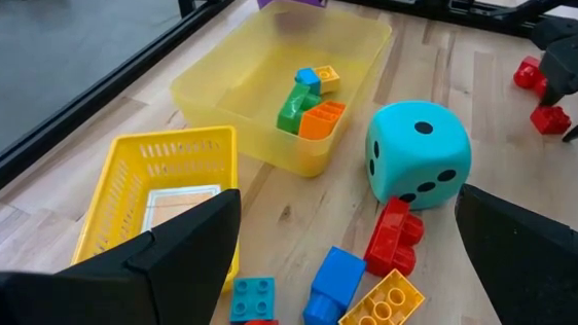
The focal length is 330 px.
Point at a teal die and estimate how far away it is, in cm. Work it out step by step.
Pixel: (417, 139)
Endpoints: (418, 101), (418, 208)
Size in the image = 208 − 101 = 107 px
Actual size ≈ 10.4 cm
Depth = focal length × actual size ÷ size in the image = 330 × 10.4 ÷ 107 = 32.1 cm
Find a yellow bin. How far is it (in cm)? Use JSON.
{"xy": [182, 158], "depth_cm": 33.2}
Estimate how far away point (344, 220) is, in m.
0.325
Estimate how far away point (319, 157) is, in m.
0.323
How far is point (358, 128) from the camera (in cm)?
41.4
